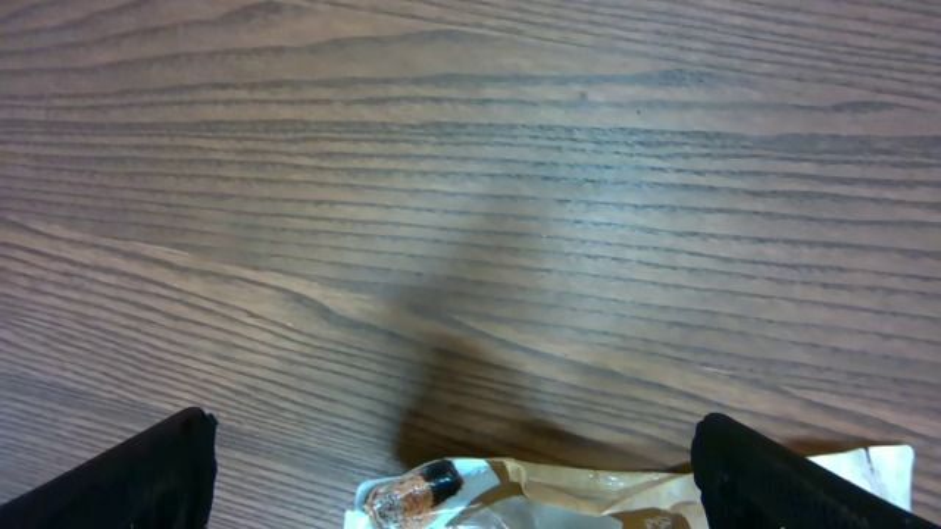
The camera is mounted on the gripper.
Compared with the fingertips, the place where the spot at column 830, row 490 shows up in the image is lower.
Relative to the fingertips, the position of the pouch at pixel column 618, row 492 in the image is lower.
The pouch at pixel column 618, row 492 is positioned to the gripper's right.
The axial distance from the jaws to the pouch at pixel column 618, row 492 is 68 mm.
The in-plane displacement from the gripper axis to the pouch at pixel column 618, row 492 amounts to 63 mm to the right and 98 mm down.
